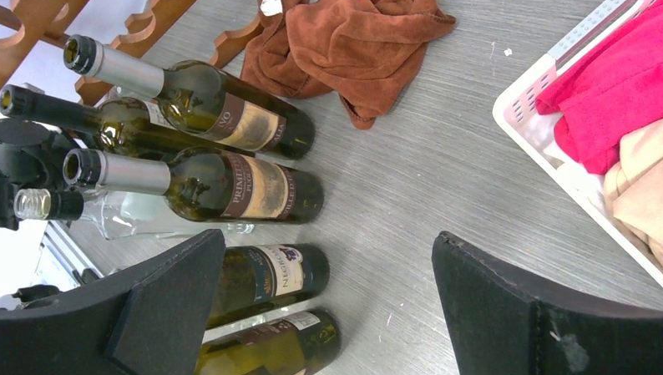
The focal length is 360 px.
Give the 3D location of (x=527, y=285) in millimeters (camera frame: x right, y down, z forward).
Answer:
(47, 24, 86)

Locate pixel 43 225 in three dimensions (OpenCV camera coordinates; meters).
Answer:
(-0.695, 0.093, 0.863)

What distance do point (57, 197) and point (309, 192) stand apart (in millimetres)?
258

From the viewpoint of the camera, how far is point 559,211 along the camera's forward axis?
35.3cm

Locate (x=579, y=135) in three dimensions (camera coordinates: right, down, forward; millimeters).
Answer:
(205, -43, 297)

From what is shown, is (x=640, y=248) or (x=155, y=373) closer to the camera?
(x=155, y=373)

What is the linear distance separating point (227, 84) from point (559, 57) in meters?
0.297

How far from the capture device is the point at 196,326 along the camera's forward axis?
12.1 centimetres

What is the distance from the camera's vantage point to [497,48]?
39.8 centimetres

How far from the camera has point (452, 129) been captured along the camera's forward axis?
1.354 ft

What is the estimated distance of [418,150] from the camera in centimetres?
43.0

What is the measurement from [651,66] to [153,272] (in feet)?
1.166

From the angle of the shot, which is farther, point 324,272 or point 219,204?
point 324,272

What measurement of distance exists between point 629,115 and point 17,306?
0.807 meters

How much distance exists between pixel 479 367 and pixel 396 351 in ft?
1.145

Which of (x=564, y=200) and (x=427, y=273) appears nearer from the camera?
(x=564, y=200)

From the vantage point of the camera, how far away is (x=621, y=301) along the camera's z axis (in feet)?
1.056

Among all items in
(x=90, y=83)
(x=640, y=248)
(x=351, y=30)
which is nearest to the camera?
(x=640, y=248)

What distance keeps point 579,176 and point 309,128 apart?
31.3 cm

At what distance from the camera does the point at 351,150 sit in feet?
1.558

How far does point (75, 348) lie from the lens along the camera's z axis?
65mm

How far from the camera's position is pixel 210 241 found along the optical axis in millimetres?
135

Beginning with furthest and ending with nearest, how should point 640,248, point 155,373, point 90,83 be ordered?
point 90,83 > point 640,248 > point 155,373
